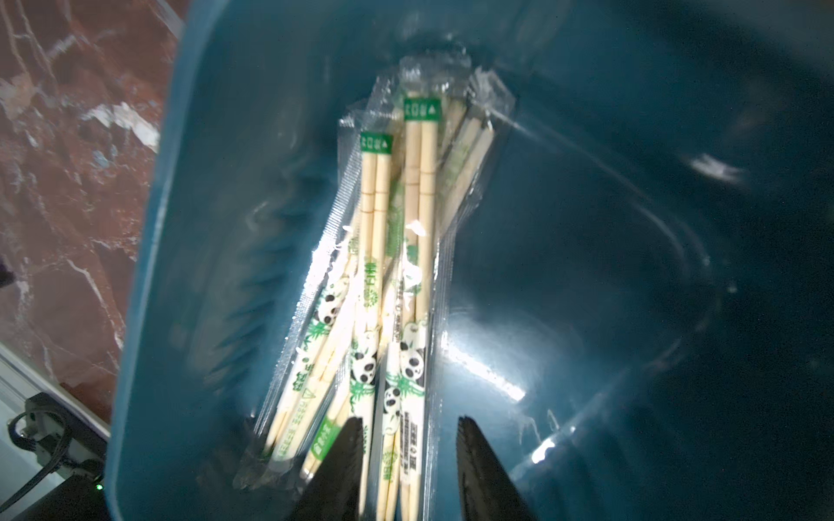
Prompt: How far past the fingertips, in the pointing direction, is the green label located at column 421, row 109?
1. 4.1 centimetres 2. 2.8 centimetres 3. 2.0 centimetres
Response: 1.

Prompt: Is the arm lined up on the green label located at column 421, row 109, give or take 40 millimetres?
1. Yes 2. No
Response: 2.

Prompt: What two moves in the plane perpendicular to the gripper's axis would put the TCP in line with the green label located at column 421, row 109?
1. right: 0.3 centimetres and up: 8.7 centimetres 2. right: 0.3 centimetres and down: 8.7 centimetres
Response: 1.

